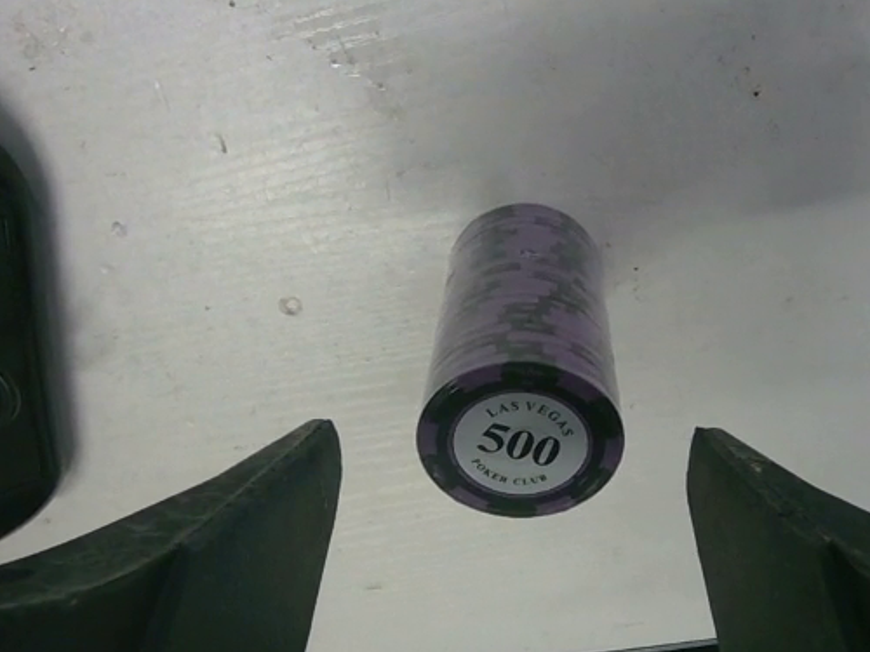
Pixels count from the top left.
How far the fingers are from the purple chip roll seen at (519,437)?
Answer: 0.005 metres
